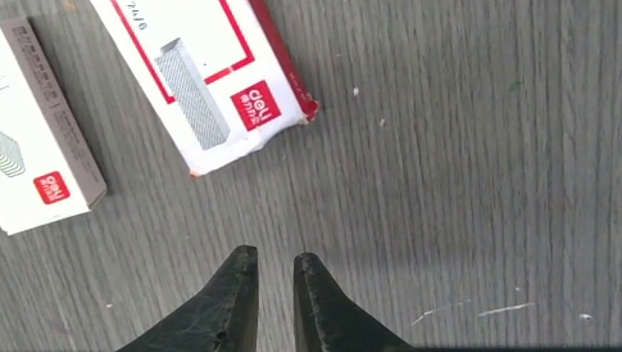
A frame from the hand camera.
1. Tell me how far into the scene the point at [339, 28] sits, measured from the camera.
Around 15.1 cm.
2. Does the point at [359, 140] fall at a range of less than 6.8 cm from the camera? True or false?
False.
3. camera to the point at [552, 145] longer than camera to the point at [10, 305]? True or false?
False.
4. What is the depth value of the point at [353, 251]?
Around 17.5 cm.
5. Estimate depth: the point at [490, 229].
Around 17.0 cm.
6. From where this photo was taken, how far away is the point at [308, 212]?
Around 17.1 cm.
